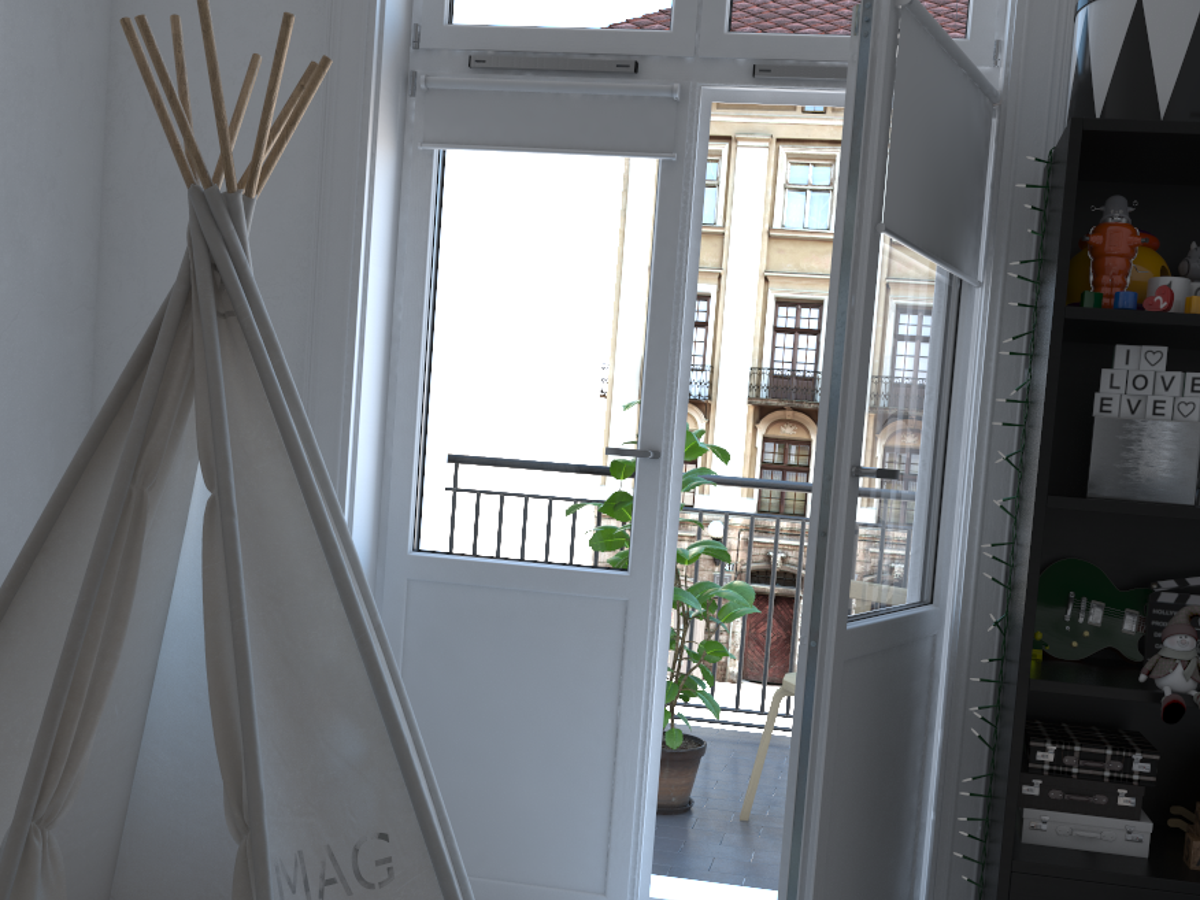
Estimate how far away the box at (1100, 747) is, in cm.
216.3
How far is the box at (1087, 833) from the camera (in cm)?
216.9
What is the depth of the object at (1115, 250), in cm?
203.0
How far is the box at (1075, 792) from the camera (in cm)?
216.8
